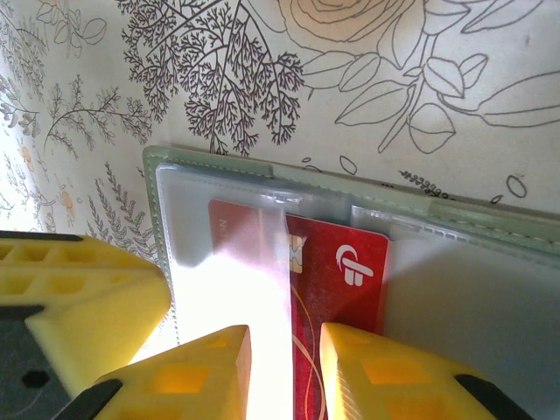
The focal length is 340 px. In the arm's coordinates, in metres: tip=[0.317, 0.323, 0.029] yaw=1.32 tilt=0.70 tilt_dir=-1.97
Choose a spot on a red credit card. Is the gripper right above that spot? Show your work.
Red credit card: pixel (346, 262)
Where the gripper would land: (306, 323)
Gap right in the image ≈ 0.012 m
Gap up in the image ≈ 0.024 m
Image right, in the arm's axes = (cos(yaw), sin(yaw)) = (cos(1.32), sin(1.32)) = (0.248, 0.969)
Image up, in the arm's axes = (-sin(yaw), cos(yaw)) = (-0.969, 0.248)
Move = gap right × image right + gap up × image up = 0.012 × (0.248, 0.969) + 0.024 × (-0.969, 0.248) = (-0.020, 0.018) m
New position = tip + move = (0.317, 0.323) + (-0.020, 0.018) = (0.297, 0.341) m
Distance to move = √((-0.020)² + 0.018²) = 0.027 m
Lined up (within 0.02 m)? 0.027 ≥ 0.02, so no
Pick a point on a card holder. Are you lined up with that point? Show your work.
Card holder: pixel (156, 197)
Where the gripper would land: (306, 323)
Gap right in the image ≈ -0.079 m
Gap up in the image ≈ 0.023 m
Image right, in the arm's axes = (cos(yaw), sin(yaw)) = (cos(1.32), sin(1.32)) = (0.248, 0.969)
Image up, in the arm's axes = (-sin(yaw), cos(yaw)) = (-0.969, 0.248)
Move = gap right × image right + gap up × image up = -0.079 × (0.248, 0.969) + 0.023 × (-0.969, 0.248) = (-0.042, -0.071) m
New position = tip + move = (0.317, 0.323) + (-0.042, -0.071) = (0.275, 0.252) m
Distance to move = √((-0.042)² + (-0.071)²) = 0.082 m
Lined up (within 0.02 m)? 0.082 ≥ 0.02, so no
